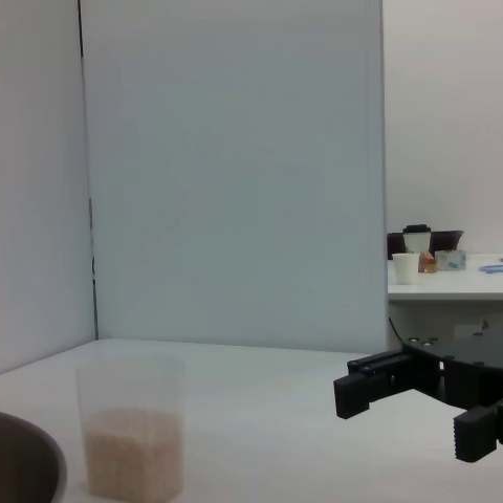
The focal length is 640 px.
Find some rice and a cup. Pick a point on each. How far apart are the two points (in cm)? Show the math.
Rice: at (133, 454), depth ~ 38.1 cm
Cup: at (133, 428), depth ~ 38.3 cm
Gap in the image plane ~ 1.5 cm
Depth gap = 38.3 - 38.1 = 0.2 cm
Straight-line distance = sqrt(gap in the image plane**2 + depth gap**2) = sqrt(1.5**2 + 0.2**2) = 1.5 cm
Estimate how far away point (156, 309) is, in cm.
86.5
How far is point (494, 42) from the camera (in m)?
2.101
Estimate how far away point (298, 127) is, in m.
0.764
